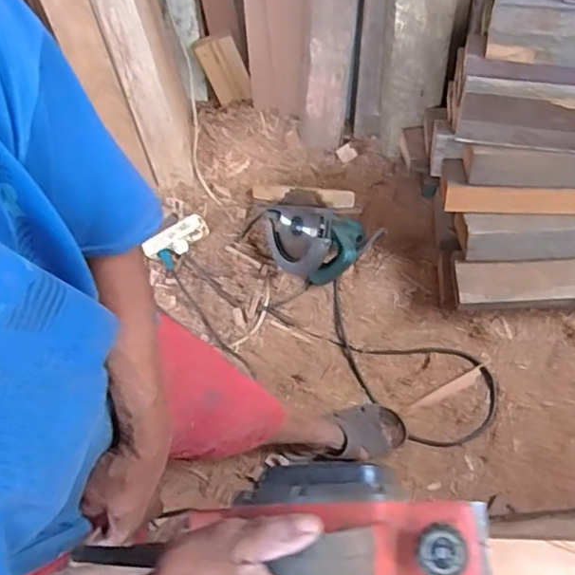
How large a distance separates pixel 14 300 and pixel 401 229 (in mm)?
1165

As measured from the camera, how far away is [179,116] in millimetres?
1447

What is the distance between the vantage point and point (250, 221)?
1.45 metres

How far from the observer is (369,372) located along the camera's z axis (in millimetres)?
1312

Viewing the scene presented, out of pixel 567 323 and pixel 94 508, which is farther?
pixel 567 323

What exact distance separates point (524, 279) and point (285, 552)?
0.96 metres

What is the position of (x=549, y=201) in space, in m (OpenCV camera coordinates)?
(0.547, -0.179, 1.128)

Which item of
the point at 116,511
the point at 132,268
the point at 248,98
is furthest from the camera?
the point at 248,98

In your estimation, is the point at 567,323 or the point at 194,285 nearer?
the point at 567,323

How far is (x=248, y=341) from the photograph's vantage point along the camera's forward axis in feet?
4.41

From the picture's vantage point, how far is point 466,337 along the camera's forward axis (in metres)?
1.29

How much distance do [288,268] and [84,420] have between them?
876mm

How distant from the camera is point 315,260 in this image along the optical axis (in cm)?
123.8

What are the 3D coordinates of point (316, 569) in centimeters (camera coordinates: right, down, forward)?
(2.1, 19.0, 38.5)

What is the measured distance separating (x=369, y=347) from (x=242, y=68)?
810 millimetres

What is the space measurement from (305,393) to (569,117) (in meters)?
0.80

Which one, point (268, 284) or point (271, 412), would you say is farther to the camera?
point (268, 284)

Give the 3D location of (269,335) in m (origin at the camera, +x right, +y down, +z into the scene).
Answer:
(-0.037, 0.112, 1.348)

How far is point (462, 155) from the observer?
118.8 cm

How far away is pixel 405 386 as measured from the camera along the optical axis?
4.241 feet

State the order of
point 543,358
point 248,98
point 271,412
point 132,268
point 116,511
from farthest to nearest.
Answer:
point 248,98 → point 543,358 → point 271,412 → point 116,511 → point 132,268

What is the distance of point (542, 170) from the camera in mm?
1120

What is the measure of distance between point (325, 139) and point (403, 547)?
1.13 m
